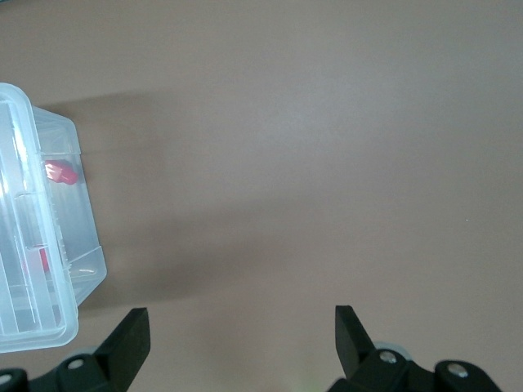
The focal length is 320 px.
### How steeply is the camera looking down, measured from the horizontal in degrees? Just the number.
83

